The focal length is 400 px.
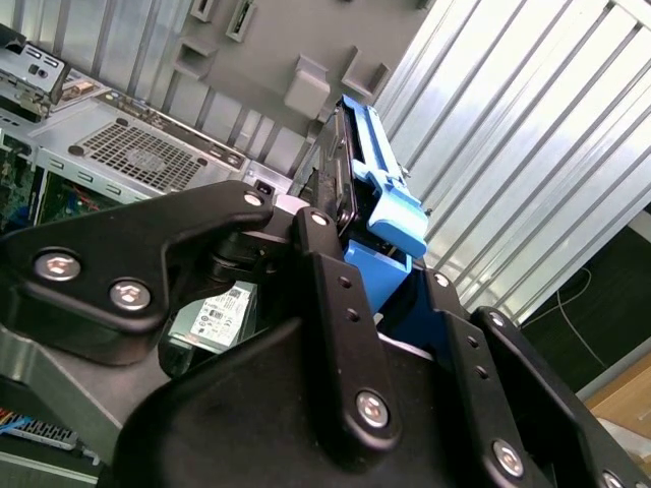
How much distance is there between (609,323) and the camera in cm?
167.4

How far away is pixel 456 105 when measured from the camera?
17.56 inches

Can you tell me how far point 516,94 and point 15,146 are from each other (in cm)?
47.2

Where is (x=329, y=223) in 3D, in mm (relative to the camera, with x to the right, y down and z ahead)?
(1, -5, 118)

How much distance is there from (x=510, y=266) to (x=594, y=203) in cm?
12.9

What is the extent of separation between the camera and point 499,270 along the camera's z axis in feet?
1.837

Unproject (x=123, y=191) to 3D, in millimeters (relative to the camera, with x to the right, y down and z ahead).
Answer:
(-157, -39, 313)

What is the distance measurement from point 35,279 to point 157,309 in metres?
0.018

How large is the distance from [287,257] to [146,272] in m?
0.043

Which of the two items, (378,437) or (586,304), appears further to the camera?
(586,304)

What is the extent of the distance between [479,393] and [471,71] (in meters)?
0.428

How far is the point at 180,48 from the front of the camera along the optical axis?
14.93 inches

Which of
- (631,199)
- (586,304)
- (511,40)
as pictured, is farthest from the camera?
(586,304)

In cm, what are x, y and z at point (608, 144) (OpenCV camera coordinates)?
(33.4, -11.4, 46.8)

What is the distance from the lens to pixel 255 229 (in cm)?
10.5

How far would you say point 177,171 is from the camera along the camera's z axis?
368 mm

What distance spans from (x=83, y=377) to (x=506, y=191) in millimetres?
516

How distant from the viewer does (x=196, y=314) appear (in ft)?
1.308

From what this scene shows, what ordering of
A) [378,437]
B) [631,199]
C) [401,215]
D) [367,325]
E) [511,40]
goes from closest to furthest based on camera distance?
[378,437] → [367,325] → [401,215] → [511,40] → [631,199]

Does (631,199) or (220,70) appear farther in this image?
(631,199)

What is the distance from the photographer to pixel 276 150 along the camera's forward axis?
474mm

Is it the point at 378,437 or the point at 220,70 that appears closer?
the point at 378,437

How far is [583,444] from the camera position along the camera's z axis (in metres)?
0.083
